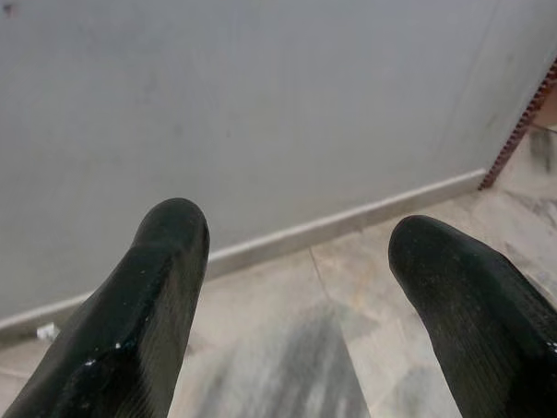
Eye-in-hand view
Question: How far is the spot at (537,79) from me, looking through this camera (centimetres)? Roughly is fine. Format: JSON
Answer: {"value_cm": 102}

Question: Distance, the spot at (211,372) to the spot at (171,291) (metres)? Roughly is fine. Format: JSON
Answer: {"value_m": 0.84}

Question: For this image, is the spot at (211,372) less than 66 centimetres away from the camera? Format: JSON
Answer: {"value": false}

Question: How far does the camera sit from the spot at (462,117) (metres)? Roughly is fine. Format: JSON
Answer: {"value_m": 0.99}

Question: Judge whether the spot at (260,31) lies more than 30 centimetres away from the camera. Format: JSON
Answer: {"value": true}

